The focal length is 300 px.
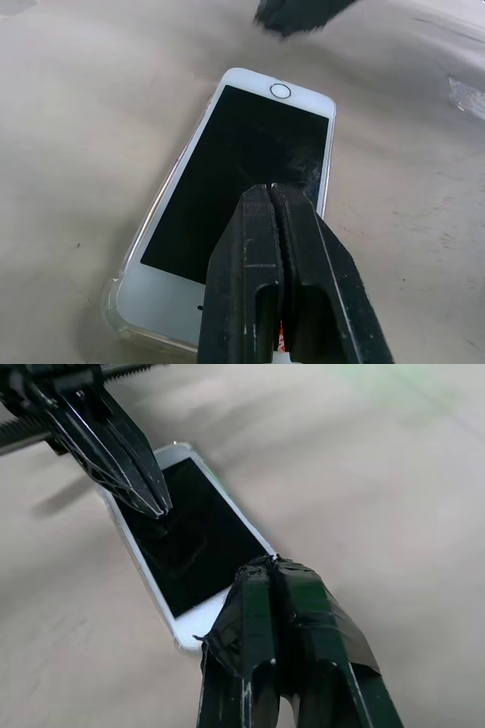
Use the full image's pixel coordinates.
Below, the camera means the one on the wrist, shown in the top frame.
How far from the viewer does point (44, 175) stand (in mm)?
106

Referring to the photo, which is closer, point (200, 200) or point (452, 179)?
point (200, 200)

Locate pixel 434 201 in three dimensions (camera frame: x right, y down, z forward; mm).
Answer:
(88, 8, 136)

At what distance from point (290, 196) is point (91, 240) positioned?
0.215 ft

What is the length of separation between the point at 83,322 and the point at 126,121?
0.08 meters

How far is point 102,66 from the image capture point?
0.14 m

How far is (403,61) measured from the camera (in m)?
0.21

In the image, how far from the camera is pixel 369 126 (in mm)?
156

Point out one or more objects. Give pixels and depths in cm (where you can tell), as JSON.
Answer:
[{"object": "clear plastic phone case", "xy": [113, 302]}, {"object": "black screen", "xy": [250, 151], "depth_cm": 12.2}]

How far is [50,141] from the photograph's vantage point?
114mm

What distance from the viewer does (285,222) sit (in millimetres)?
70

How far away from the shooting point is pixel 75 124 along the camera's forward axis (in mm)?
121

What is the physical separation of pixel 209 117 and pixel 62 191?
63 millimetres

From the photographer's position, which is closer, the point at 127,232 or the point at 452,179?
the point at 127,232

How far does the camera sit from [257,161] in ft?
0.39

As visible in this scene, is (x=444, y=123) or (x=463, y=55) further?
(x=463, y=55)

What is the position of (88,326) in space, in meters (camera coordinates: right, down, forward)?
(-0.043, 0.040, 0.083)
